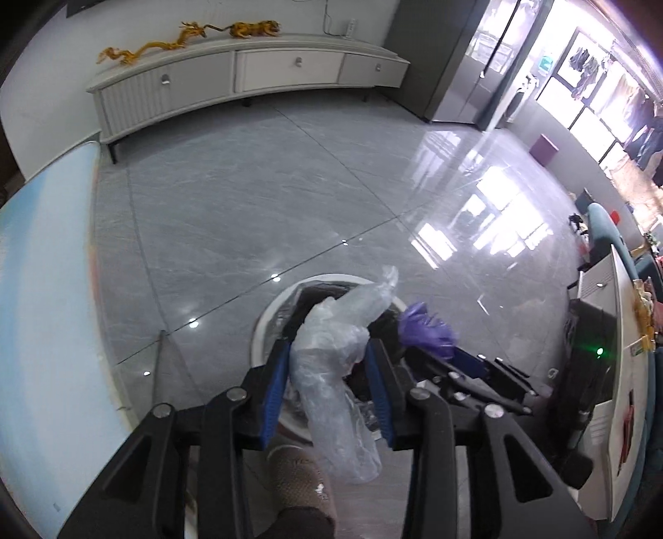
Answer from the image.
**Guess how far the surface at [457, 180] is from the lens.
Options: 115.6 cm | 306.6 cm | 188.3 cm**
115.6 cm

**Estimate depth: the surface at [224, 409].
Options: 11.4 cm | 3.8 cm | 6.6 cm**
6.6 cm

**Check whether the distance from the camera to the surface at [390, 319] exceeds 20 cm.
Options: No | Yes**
Yes

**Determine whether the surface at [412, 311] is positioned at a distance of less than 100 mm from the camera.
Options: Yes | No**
No

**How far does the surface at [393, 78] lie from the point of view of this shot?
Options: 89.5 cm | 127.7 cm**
127.7 cm

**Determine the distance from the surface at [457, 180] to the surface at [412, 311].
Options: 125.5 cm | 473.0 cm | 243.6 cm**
125.5 cm

